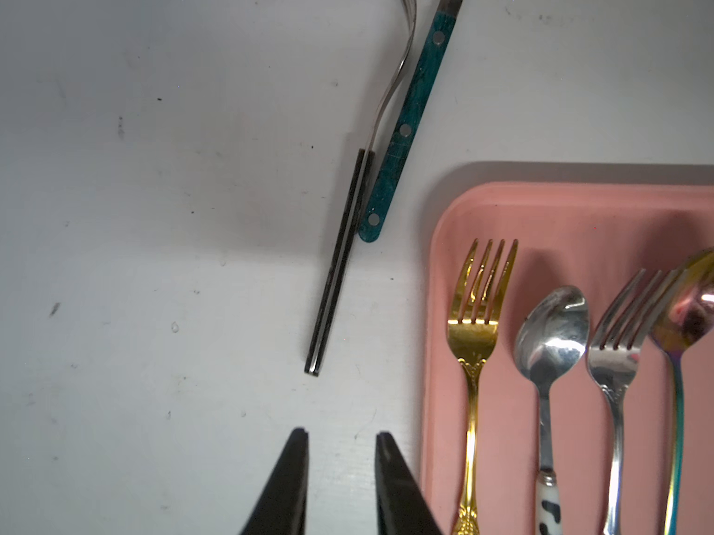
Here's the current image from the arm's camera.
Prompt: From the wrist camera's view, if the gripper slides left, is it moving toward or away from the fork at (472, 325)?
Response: Away from.

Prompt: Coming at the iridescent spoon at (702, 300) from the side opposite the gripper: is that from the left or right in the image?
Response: Right.

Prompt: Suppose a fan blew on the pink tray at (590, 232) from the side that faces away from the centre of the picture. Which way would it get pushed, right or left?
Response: Left.

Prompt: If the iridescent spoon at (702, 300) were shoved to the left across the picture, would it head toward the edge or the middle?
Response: The middle.

